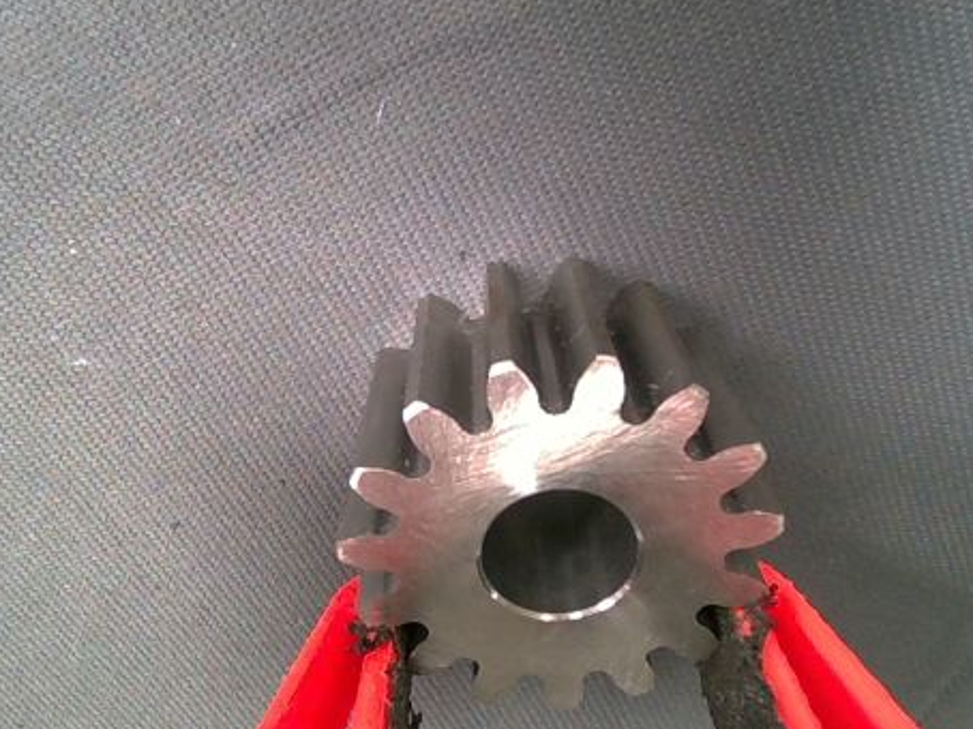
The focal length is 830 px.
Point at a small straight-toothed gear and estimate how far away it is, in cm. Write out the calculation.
Pixel: (551, 528)
Edge pixels: (418, 314), (646, 656)
Size in the image = sqrt((646 - 418)^2 + (656 - 314)^2) = 411 px
Actual size ≈ 4.1 cm
Depth = focal length * actual size / size in the image = 830 * 4.1 / 411 = 8.3 cm
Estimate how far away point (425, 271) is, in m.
0.093
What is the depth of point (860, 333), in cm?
9.8
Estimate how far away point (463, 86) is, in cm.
8.5
